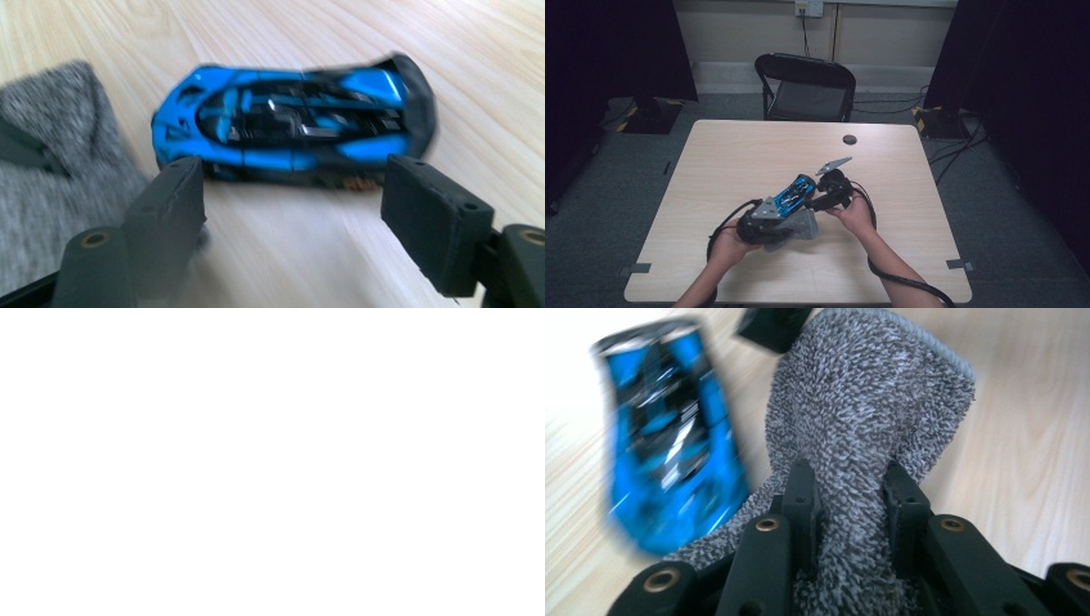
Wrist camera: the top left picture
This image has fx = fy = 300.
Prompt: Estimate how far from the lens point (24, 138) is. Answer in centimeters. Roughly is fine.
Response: 12 centimeters.

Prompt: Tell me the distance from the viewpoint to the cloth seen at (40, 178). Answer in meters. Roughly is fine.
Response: 0.12 meters.

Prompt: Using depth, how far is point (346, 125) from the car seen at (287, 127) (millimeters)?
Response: 29 millimeters.

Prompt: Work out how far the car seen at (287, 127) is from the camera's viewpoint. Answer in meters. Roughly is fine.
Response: 0.15 meters.

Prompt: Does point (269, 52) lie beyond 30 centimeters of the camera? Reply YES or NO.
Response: NO.

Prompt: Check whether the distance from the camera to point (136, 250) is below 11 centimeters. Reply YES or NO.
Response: YES.

